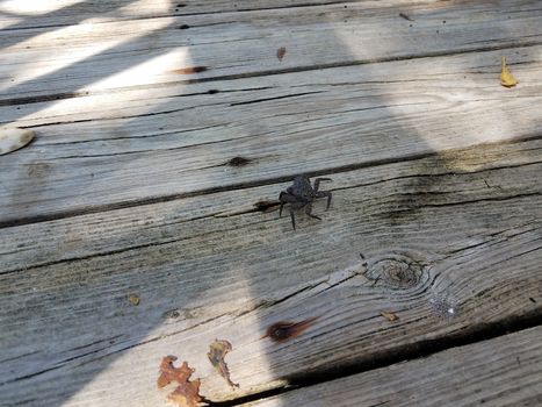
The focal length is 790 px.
greater camera distance (the dried brown leaf at (219, 361), the gray crab):
The gray crab.
the surface at (303, 245) distance from viewpoint:
44.5 centimeters.
depth to the surface at (311, 251):
44.2 centimeters.
range the gray crab at (303, 195) to the surface at (412, 166):
8.9 centimeters.
measured distance the dried brown leaf at (219, 361) to the surface at (311, 251):
8.6 centimeters.
the surface at (356, 111) camera distance:
55.2 centimeters.
Distance (the surface at (356, 111), the surface at (303, 245)):
14.4 centimeters.
